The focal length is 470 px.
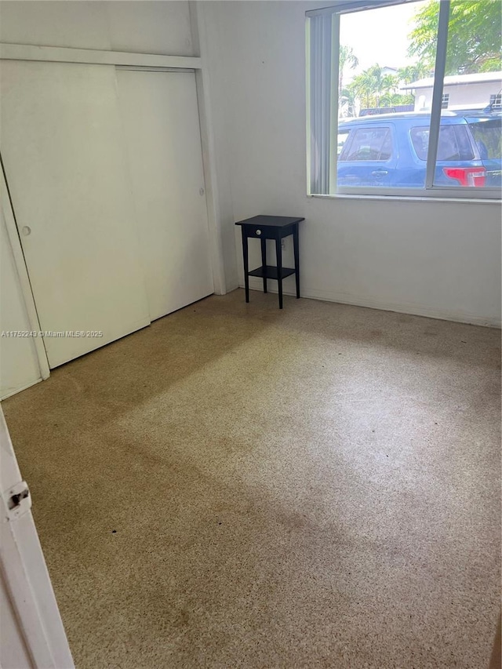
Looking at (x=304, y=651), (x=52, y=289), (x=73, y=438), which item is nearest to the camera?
(x=304, y=651)

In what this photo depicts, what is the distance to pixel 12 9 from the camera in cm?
263

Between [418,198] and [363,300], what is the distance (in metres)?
0.94

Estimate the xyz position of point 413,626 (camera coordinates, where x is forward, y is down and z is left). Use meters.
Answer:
(1.50, 0.93, -0.52)

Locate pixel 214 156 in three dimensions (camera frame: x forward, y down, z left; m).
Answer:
(4.16, -1.57, 0.32)

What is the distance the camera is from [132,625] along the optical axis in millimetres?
1549

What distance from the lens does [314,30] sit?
3557mm

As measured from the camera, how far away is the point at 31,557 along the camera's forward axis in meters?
0.77

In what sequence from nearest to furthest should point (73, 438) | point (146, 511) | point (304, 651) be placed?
point (304, 651) → point (146, 511) → point (73, 438)

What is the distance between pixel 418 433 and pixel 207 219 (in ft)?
9.13

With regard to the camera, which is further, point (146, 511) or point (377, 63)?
point (377, 63)

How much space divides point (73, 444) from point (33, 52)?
7.34 feet

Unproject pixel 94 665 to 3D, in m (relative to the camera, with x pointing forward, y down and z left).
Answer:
(1.44, 1.01, 0.48)

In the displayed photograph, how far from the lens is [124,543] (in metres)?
1.86

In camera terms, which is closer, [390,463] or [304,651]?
[304,651]

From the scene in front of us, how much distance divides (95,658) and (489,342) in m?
3.00

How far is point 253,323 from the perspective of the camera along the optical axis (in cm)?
386

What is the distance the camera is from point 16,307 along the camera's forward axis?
2896mm

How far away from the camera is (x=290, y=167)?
4039 mm

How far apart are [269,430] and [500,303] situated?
211cm

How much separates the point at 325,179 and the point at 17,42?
236cm

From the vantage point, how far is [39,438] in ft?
8.31

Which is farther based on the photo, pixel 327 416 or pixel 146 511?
pixel 327 416
